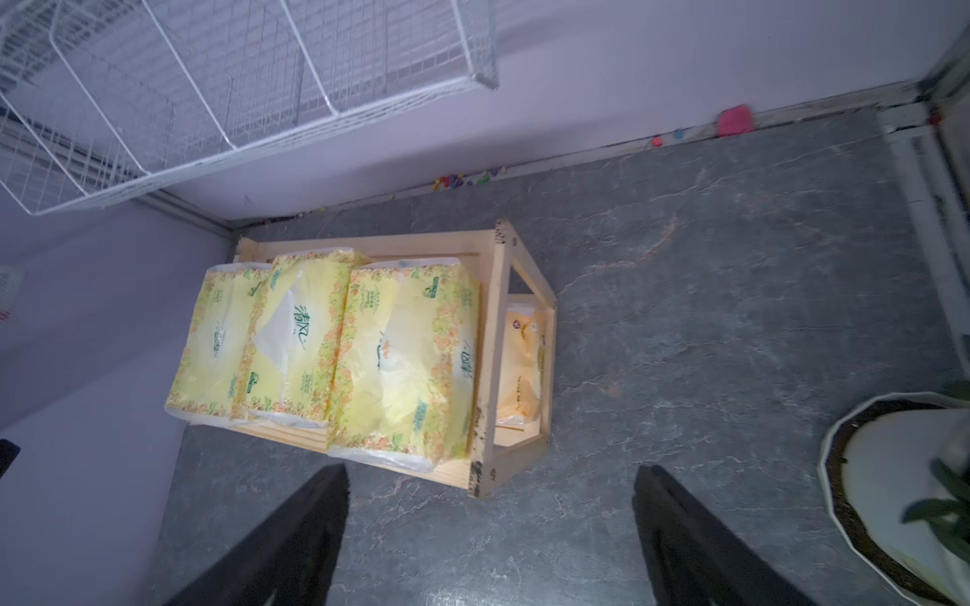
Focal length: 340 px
**Which side would I find the yellow-green tissue pack at <405, 356> on relative to my fingers, left or right?**
Left.

**Is the yellow-green tissue pack at <405, 356> still farther away than 21 cm along the line the tool tip is pointing? (Y/N)**
N.

